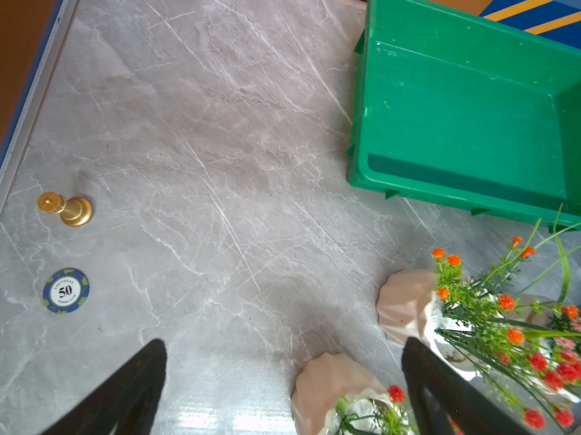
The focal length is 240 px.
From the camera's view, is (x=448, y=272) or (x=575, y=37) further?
(x=575, y=37)

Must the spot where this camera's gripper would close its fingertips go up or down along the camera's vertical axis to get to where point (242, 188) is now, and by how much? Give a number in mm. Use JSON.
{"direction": "up", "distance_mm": 82}

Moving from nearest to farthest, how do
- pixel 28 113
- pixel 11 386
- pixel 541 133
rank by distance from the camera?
1. pixel 11 386
2. pixel 28 113
3. pixel 541 133

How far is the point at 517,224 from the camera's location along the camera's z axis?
1.148 feet

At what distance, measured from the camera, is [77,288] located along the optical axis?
0.799 ft

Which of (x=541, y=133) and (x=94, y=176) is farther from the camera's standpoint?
(x=541, y=133)

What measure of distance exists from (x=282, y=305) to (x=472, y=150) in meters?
0.34

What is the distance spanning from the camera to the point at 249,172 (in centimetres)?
29.7

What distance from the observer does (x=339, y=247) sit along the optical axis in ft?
0.98

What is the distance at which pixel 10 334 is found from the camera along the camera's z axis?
22.8 centimetres

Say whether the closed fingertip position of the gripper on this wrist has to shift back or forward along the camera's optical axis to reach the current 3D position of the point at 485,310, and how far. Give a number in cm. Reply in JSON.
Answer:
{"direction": "forward", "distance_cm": 8.0}

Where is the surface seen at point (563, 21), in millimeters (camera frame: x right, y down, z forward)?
(445, -300, 401)

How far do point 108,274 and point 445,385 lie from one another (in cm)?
29.5

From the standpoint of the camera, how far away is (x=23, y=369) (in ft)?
0.74

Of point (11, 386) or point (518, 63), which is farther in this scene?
point (518, 63)

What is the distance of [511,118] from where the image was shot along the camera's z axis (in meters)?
0.38

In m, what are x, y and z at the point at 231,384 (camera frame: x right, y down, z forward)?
(-0.061, 0.162, 0.255)

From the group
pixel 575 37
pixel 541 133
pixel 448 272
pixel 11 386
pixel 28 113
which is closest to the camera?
pixel 448 272

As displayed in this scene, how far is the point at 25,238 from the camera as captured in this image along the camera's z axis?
24.4cm

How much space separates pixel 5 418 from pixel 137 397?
0.28 metres

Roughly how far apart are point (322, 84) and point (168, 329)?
1.118 feet

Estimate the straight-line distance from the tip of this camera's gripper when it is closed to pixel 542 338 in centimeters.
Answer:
18.0

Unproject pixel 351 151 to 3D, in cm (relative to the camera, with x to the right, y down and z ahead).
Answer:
(7.6, -7.7, 30.3)

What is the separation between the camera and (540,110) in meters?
0.40

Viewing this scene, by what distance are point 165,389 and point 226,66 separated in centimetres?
35.6

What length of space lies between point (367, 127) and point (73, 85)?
340 mm

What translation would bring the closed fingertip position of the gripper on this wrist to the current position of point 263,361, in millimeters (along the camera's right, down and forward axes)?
(-27, 96, 168)
